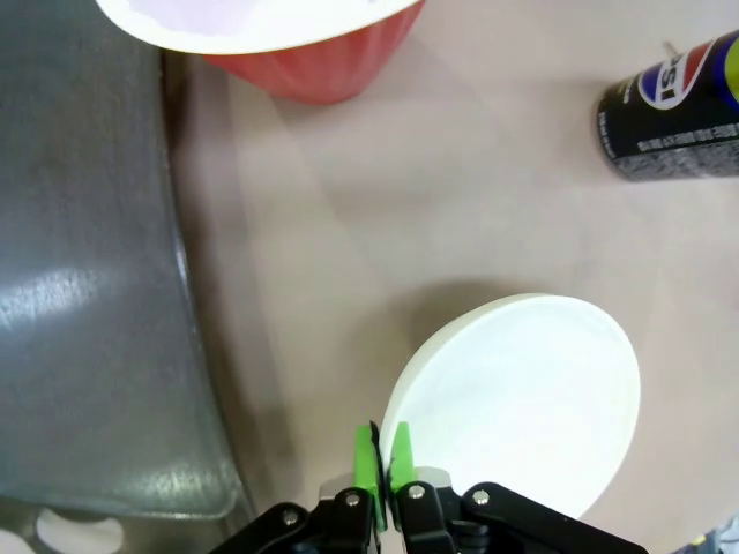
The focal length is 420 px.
depth diff the surface at x=217, y=413 - the black can located at x=676, y=110	77 mm
the creamy bowl located at x=520, y=398 vs the red cup located at x=312, y=52 depth delta	62 mm
the surface at x=135, y=143 camera distance	165 mm
sensor-to-surface at x=282, y=135 distance	170 mm
depth reading for the surface at x=89, y=143	163 mm
the surface at x=576, y=201 camera depth	177 mm
measured depth of the surface at x=616, y=349	135 mm
